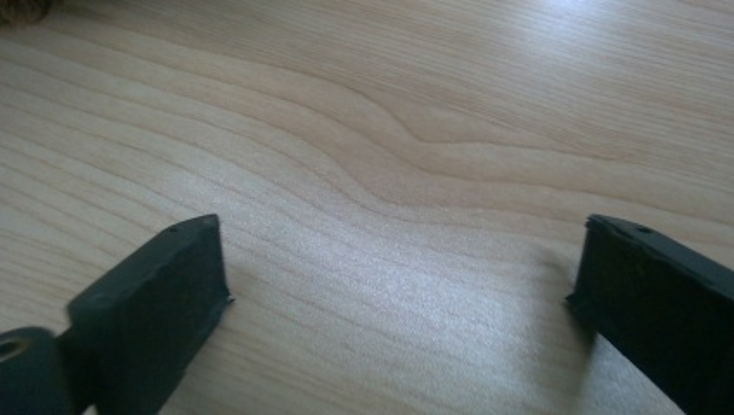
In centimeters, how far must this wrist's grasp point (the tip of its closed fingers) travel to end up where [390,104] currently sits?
4.4

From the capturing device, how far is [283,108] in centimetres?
12.8

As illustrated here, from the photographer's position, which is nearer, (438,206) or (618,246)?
(618,246)

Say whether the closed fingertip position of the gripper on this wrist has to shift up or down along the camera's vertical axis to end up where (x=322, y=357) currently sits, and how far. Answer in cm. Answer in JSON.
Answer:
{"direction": "down", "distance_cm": 3.0}

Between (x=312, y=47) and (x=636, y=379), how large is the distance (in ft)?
0.465

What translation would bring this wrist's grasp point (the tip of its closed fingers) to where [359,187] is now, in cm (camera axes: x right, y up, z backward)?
(-1.1, 1.2, -0.1)

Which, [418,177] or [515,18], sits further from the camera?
[515,18]

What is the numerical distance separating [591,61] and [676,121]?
0.035m

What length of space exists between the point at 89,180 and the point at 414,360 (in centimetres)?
11.0

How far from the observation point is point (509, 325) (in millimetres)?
95

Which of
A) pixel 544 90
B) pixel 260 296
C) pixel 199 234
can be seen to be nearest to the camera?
pixel 199 234

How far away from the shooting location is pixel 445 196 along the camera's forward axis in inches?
4.41

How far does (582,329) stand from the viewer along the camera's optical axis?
9.4cm

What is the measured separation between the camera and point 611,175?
0.115 meters

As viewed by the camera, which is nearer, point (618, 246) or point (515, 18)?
point (618, 246)

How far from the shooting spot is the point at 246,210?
110 mm

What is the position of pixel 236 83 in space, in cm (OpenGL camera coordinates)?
(-4.6, 4.4, -13.3)

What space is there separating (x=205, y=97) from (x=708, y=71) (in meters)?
0.179

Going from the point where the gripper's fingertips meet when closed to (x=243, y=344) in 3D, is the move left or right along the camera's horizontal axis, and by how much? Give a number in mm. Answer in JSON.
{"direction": "left", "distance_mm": 39}

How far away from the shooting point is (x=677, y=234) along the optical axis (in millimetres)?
106

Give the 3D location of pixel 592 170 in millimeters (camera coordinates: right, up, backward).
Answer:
(70, 11, -116)

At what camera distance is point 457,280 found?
100mm

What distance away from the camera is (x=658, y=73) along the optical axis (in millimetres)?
134

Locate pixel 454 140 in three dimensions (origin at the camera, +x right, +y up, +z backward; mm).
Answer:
(28, 21, -121)

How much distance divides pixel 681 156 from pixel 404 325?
0.104 meters

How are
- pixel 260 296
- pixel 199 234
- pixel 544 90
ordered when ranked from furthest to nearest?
1. pixel 544 90
2. pixel 260 296
3. pixel 199 234

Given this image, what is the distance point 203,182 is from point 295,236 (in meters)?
0.035
